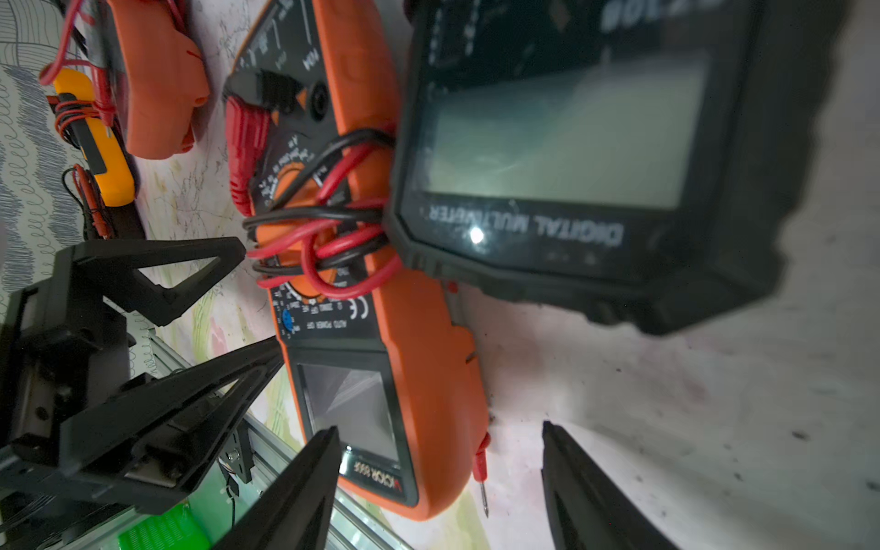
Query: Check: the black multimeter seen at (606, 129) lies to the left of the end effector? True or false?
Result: false
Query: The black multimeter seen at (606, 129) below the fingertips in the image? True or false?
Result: false
